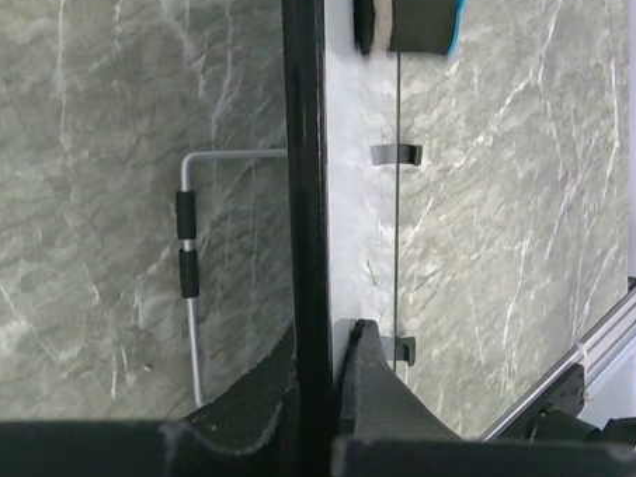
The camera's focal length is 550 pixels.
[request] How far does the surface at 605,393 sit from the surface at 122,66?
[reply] 0.708 metres
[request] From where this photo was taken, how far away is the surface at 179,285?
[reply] 0.315 metres
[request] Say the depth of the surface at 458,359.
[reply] 0.490 metres
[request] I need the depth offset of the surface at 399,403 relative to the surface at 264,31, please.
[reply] -0.238 metres
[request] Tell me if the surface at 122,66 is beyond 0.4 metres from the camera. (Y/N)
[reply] N
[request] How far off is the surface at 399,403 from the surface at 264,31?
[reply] 0.281 metres
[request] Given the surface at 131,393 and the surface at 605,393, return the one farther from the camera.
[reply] The surface at 605,393
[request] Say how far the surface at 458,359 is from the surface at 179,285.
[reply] 0.283 metres
